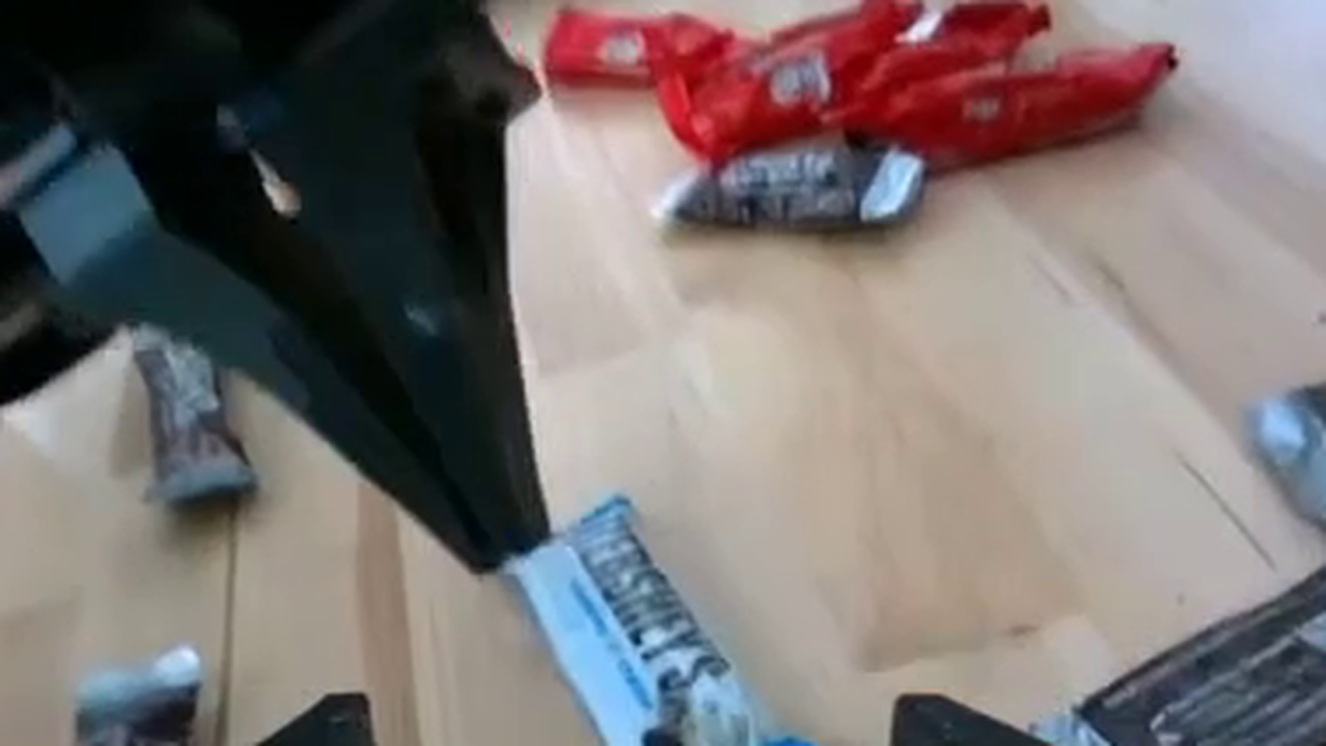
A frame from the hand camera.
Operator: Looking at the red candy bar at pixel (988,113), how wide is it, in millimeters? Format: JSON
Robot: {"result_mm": 23}
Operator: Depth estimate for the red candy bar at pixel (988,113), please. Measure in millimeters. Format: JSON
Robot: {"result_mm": 314}
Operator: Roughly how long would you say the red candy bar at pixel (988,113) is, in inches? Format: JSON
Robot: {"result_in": 3.1}
